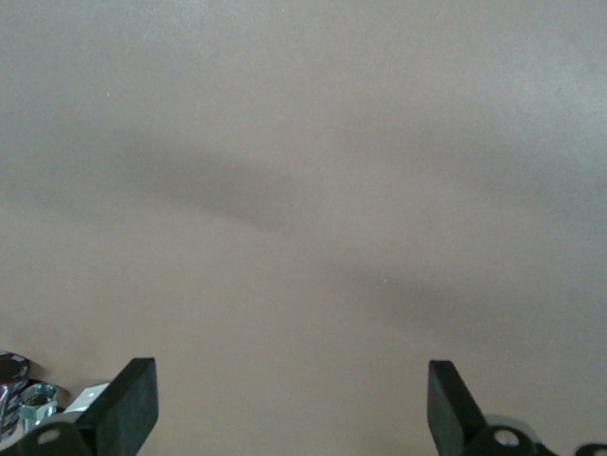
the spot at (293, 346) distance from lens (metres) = 0.32
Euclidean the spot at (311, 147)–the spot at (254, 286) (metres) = 0.10
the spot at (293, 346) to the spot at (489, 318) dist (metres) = 0.13
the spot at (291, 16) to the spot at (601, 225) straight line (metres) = 0.22
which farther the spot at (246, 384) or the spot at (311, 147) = spot at (246, 384)
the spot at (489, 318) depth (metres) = 0.30
